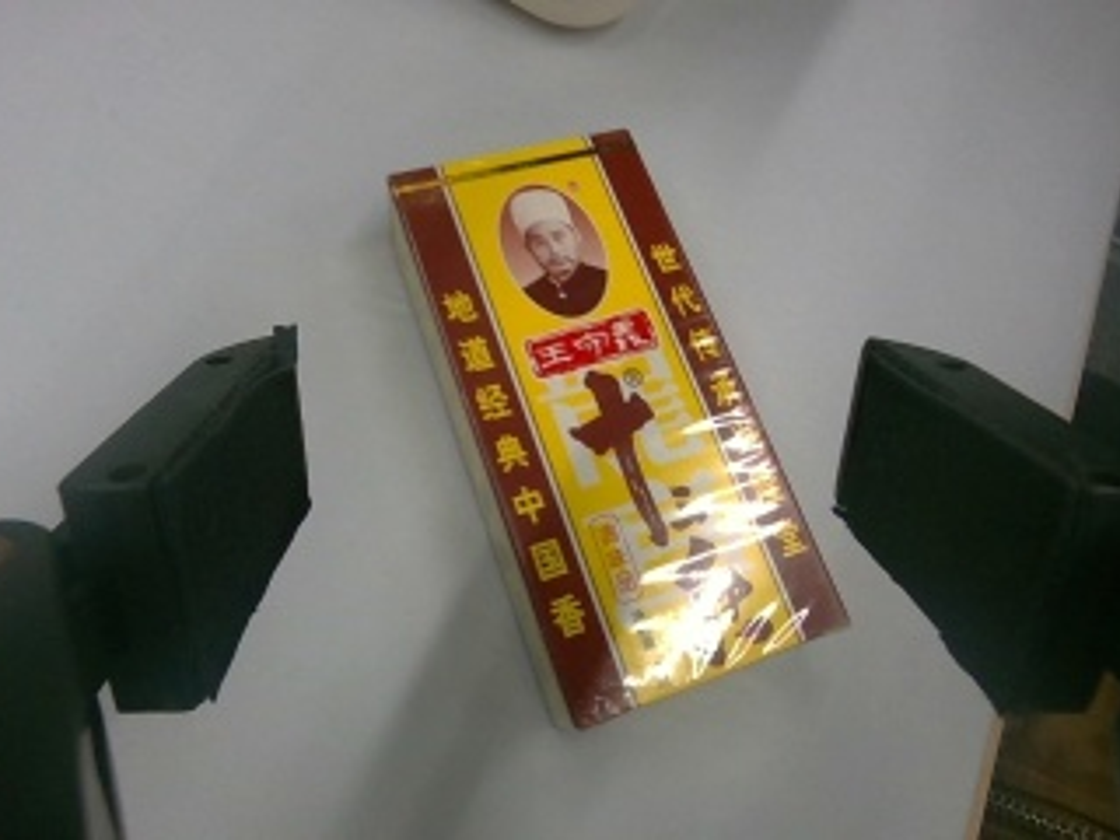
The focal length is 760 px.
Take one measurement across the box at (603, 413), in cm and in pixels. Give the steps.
Real span ≈ 11.7 cm
Edge pixels: (504, 156), (705, 679)
Span in pixels = √((705 - 504)² + (679 - 156)²) = 560 px
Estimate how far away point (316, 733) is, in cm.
14.6
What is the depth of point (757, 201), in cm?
20.7
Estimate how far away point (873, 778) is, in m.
0.160
